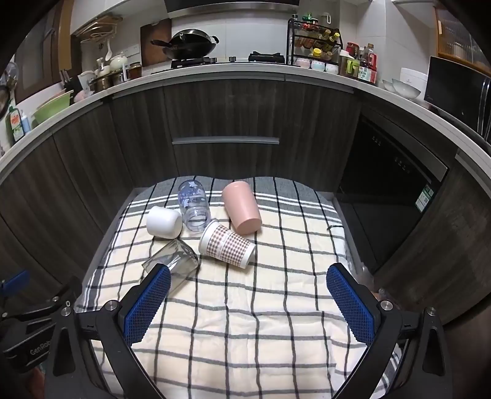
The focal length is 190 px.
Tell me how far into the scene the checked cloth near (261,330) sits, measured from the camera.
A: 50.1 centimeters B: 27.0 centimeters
B
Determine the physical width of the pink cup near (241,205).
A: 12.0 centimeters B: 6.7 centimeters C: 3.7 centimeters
B
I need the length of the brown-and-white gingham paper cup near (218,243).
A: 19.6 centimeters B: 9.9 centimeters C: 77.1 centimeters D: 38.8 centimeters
B
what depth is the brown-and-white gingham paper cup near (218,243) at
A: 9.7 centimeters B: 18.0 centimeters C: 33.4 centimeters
C
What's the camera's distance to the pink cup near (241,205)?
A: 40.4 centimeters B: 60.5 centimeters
A
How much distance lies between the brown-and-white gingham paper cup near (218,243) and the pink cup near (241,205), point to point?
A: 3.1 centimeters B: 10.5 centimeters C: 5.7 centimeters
B
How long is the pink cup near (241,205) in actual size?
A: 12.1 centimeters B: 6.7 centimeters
A
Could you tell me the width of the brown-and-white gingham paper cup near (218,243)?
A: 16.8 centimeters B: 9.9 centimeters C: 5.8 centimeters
C
